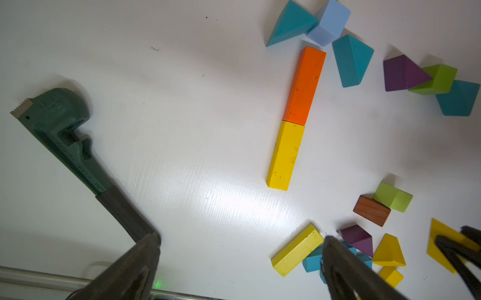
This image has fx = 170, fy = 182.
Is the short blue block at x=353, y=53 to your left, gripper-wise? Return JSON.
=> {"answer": false}
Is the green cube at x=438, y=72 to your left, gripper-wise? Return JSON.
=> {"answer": false}
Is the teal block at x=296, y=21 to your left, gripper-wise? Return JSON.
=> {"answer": false}
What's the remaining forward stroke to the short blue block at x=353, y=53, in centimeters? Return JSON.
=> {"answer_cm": 17}
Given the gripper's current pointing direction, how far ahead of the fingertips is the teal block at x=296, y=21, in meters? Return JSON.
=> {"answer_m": 0.16}
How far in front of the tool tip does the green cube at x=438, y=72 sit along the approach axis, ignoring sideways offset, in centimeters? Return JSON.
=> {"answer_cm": 18}
